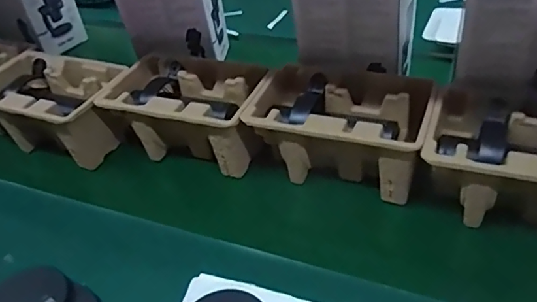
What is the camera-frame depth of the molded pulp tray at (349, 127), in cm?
63.6
